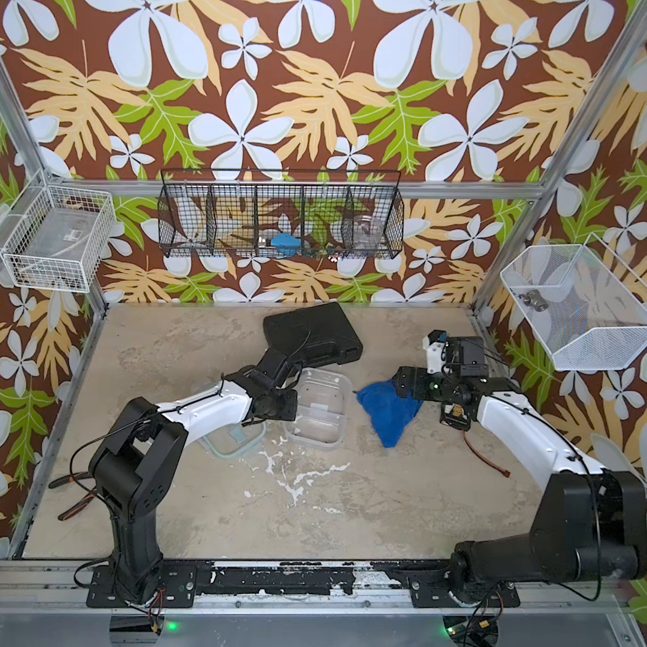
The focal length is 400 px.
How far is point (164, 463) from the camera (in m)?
0.483
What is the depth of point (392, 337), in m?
1.147
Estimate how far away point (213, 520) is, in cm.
84.2
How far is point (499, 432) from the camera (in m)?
0.581
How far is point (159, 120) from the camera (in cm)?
84.3
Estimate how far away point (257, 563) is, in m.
0.786
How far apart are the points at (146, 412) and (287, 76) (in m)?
0.697
